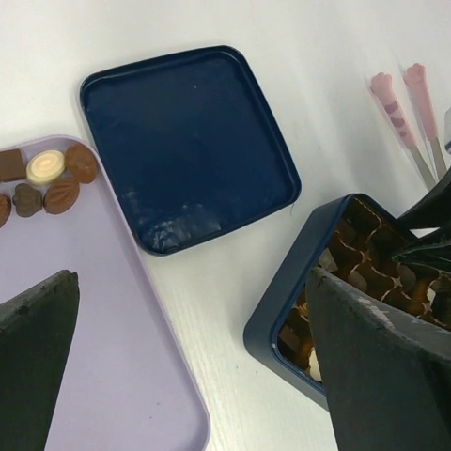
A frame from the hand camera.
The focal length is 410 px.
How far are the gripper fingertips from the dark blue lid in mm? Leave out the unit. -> 274
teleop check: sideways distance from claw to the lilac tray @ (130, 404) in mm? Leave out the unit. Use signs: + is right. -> -54
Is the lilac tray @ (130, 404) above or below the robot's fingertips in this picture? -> below
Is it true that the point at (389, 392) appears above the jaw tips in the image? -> no
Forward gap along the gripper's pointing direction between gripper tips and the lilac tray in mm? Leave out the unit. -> 21
